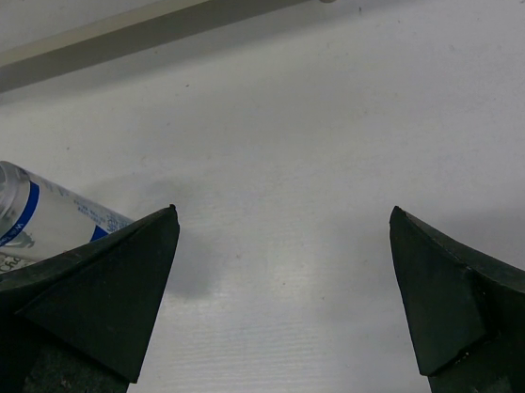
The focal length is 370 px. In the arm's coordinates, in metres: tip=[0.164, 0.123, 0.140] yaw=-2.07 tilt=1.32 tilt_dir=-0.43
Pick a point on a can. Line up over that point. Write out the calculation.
Can: at (38, 220)
Spot straight below the gripper: (342, 276)
Error right in the image ≈ -0.164 m
Error up in the image ≈ 0.021 m
Image right, in the arm's axes = (cos(yaw), sin(yaw)) = (cos(-2.07), sin(-2.07)) = (-0.479, -0.878)
Image up, in the arm's axes = (-sin(yaw), cos(yaw)) = (0.878, -0.479)
Move = error right · image right + error up · image up = -0.164 · (-0.479, -0.878) + 0.021 · (0.878, -0.479) = (0.097, 0.134) m
Goal = tip + move = (0.164, 0.123) + (0.097, 0.134) = (0.261, 0.257) m
Length of the move = √(0.097² + 0.134²) = 0.165 m
Lined up to begin with (within 0.02 m)? 0.165 ≥ 0.02, so no
